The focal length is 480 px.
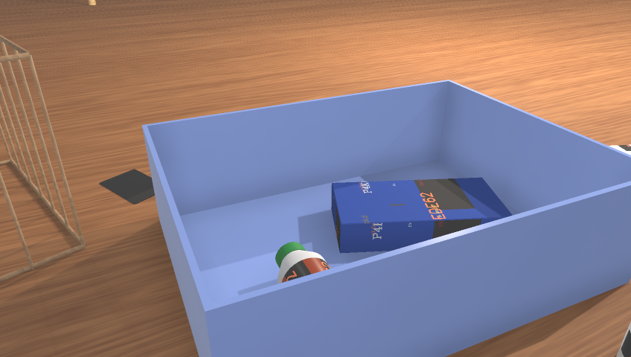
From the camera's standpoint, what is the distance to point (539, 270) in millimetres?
384

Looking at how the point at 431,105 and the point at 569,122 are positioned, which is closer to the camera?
the point at 431,105

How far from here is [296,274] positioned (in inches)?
15.77

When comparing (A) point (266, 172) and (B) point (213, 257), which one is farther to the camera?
(A) point (266, 172)

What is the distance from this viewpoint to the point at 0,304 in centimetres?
43.5

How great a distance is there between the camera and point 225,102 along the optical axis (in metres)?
0.93

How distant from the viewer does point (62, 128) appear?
2.658 feet

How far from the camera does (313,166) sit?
0.61 meters

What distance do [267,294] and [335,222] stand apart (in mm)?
264

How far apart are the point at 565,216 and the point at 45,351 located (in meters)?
0.43

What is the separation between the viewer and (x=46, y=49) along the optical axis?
1.32 metres

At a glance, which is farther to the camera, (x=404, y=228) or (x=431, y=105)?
(x=431, y=105)

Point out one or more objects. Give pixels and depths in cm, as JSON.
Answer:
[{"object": "card", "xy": [131, 186], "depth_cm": 62.9}, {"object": "box", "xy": [409, 211], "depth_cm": 50.0}]

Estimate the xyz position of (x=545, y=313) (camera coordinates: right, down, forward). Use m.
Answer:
(0.204, 0.119, 0.420)

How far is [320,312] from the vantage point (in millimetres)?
299

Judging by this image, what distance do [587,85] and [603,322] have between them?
765mm

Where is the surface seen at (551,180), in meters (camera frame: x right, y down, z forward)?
(0.256, 0.002, 0.517)

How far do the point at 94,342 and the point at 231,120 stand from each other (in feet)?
0.86
